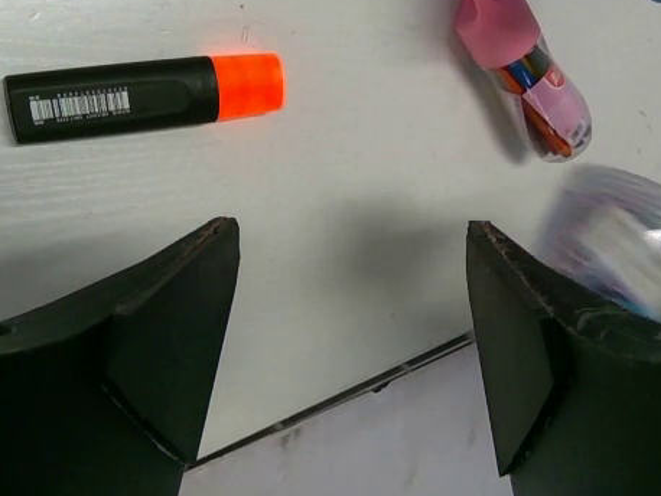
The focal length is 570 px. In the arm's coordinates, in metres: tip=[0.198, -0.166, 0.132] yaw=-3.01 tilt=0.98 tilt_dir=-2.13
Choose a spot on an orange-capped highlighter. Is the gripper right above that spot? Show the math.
Orange-capped highlighter: pixel (139, 97)
Where the gripper would land: (159, 168)
Gap right in the picture ≈ -0.011 m
Gap up in the picture ≈ 0.031 m
Picture right, in the arm's axes = (cos(yaw), sin(yaw)) = (cos(-3.01), sin(-3.01)) = (-0.991, -0.131)
Picture up, in the arm's axes = (-sin(yaw), cos(yaw)) = (0.131, -0.991)
Move = gap right × picture right + gap up × picture up = -0.011 × (-0.991, -0.131) + 0.031 × (0.131, -0.991) = (0.015, -0.029) m
Goal = tip + move = (0.198, -0.166) + (0.015, -0.029) = (0.213, -0.195) m
Length of the move = √(0.015² + (-0.029)²) = 0.033 m
Lined up (within 0.02 m)? 0.033 ≥ 0.02, so no
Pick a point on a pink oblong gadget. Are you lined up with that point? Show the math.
Pink oblong gadget: pixel (498, 26)
Where the gripper would land: (159, 168)
Gap right in the picture ≈ 0.181 m
Gap up in the picture ≈ 0.064 m
Picture right, in the arm's axes = (cos(yaw), sin(yaw)) = (cos(-3.01), sin(-3.01)) = (-0.991, -0.131)
Picture up, in the arm's axes = (-sin(yaw), cos(yaw)) = (0.131, -0.991)
Move = gap right × picture right + gap up × picture up = 0.181 × (-0.991, -0.131) + 0.064 × (0.131, -0.991) = (-0.171, -0.087) m
Goal = tip + move = (0.198, -0.166) + (-0.171, -0.087) = (0.027, -0.253) m
Length of the move = √((-0.171)² + (-0.087)²) = 0.192 m
Lined up (within 0.02 m)? 0.192 ≥ 0.02, so no
